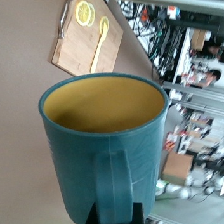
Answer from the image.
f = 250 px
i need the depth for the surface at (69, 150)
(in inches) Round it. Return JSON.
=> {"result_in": 5}
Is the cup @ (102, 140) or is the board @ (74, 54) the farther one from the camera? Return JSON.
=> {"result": "board"}
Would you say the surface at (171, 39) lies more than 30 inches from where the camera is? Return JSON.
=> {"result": true}
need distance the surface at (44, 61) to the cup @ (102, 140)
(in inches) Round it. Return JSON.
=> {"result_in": 20}
